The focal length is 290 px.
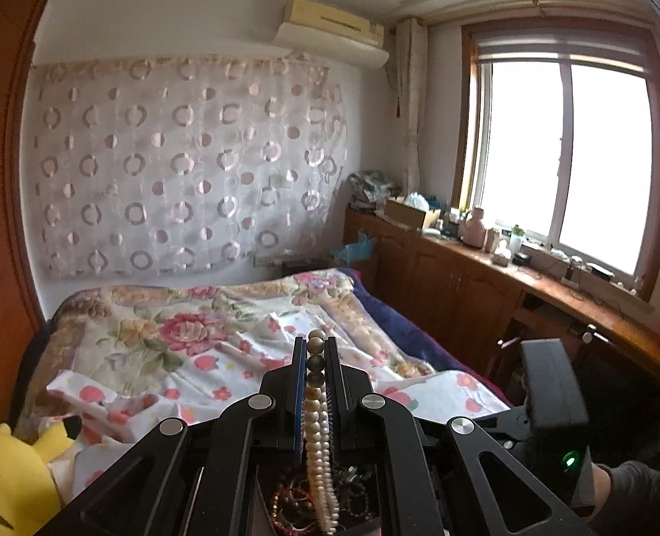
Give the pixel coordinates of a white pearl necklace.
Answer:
[321, 461]

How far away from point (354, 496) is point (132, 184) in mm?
1891

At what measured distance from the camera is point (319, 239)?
2.258 meters

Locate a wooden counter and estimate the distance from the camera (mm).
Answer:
[527, 284], 1112 mm

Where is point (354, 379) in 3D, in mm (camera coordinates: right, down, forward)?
(9, 38, 93)

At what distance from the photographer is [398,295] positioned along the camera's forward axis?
1.889m

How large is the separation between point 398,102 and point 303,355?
2397 millimetres

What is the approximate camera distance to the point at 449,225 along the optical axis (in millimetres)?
1808

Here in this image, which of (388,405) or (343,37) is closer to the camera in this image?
(388,405)

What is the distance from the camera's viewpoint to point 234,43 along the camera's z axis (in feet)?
4.562

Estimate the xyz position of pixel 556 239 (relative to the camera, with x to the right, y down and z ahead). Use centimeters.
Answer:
(136.4, -17.7, 132.5)

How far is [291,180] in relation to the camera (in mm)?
1969

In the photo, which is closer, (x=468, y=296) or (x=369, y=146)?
(x=468, y=296)

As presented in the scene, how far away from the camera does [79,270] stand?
1.380 metres

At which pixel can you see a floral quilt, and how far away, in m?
(185, 330), 0.933 m

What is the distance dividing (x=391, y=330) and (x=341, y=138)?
1.542 meters

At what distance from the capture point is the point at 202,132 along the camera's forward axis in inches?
60.90

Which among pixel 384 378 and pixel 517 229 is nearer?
pixel 384 378

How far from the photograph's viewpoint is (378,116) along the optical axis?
211.5cm

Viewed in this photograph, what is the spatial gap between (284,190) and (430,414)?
182.6 centimetres
